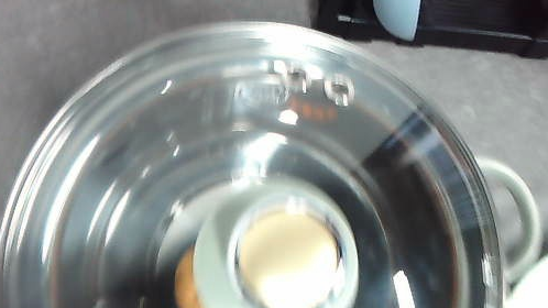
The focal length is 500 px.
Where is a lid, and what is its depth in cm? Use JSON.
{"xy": [273, 221], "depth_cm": 18.9}
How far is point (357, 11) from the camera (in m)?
0.40
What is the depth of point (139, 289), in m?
0.33
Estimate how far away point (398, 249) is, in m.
0.34
